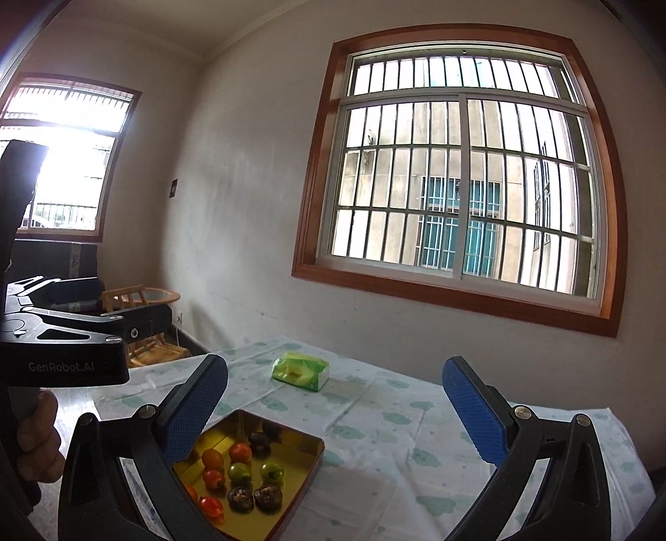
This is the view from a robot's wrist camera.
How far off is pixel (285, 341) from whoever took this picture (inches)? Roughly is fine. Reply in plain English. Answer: Pixel (285, 341) sits 37 inches from the camera.
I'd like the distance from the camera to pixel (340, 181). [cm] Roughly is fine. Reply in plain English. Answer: Along the camera's viewing axis, pixel (340, 181) is 138 centimeters out.
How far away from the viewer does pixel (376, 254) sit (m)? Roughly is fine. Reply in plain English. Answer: In this image, the depth of pixel (376, 254) is roughly 1.31 meters.
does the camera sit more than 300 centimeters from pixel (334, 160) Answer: nope
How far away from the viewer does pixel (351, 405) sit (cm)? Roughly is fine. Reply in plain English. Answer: The distance from the camera to pixel (351, 405) is 57 centimeters.
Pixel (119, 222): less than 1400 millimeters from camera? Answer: nope
